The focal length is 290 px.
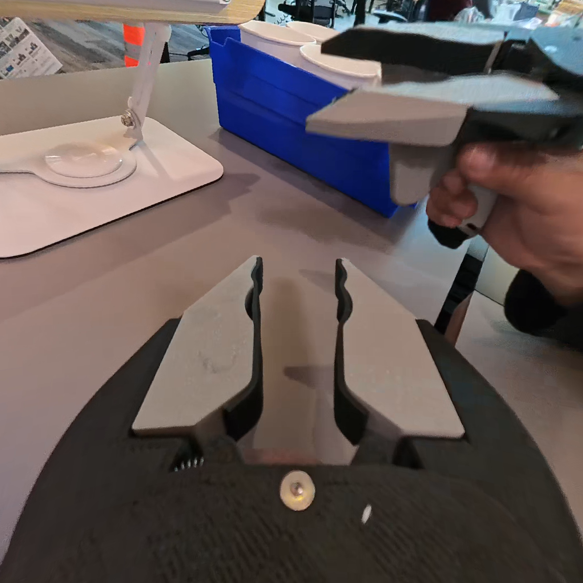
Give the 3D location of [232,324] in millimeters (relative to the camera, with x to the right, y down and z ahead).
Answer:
(-18, 10, 91)

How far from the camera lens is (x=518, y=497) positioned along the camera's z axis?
0.05m

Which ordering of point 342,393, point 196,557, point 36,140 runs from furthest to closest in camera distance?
point 36,140, point 342,393, point 196,557

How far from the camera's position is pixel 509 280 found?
0.999 ft

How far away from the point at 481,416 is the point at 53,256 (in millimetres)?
274

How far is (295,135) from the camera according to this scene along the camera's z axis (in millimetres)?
336

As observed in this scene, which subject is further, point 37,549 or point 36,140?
point 36,140

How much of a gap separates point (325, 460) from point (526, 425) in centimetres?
14.9

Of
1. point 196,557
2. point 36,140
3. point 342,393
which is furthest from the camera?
point 36,140

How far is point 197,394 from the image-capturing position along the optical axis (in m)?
0.07

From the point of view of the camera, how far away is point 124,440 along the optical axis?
62 mm

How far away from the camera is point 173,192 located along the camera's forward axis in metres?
0.29

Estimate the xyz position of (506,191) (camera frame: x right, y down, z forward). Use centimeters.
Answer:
(11.2, -5.2, 14.8)

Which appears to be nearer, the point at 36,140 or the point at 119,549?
the point at 119,549

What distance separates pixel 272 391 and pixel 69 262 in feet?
0.58

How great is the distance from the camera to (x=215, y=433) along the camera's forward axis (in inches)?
2.64

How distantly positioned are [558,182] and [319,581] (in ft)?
0.62

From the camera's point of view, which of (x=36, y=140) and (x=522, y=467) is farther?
(x=36, y=140)

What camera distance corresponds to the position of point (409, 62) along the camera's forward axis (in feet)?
0.56

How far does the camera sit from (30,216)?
236 mm

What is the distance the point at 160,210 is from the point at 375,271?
0.682ft

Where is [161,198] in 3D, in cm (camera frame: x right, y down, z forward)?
(-12.3, -8.8, 27.9)

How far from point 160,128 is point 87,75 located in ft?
0.60
